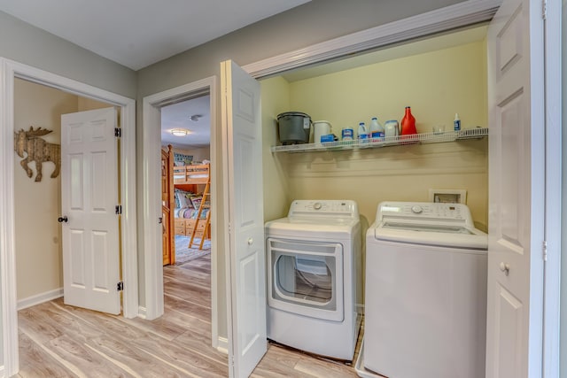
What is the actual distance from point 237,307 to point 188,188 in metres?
6.33

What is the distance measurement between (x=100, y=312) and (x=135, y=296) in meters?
0.46

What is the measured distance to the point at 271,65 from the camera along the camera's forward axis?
161 centimetres

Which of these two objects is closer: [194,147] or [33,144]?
[33,144]

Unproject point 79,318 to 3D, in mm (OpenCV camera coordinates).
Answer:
(-1954, 1238, 2277)

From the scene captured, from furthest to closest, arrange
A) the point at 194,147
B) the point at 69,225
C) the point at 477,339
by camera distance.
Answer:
the point at 194,147, the point at 69,225, the point at 477,339

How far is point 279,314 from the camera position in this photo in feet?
6.03

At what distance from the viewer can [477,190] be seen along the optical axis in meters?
1.91

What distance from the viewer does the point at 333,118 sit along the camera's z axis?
246 cm

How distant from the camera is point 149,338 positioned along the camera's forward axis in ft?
6.45

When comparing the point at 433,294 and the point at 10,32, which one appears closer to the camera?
the point at 433,294

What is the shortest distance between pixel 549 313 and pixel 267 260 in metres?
1.47

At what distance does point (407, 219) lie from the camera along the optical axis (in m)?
1.87

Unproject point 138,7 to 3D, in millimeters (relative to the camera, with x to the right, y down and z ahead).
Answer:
(-932, -1169, 1532)

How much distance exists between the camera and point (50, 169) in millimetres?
2723

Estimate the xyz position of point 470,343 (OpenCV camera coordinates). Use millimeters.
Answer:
(1007, 833, 1279)

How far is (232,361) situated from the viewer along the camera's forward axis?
4.60ft

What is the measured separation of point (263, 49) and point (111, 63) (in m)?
1.51

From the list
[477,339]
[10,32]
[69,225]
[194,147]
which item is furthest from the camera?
[194,147]

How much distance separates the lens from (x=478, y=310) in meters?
1.26

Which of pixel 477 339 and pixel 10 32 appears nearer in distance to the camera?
pixel 477 339

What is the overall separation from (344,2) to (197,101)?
7.31 ft

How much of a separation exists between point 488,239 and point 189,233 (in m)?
5.60
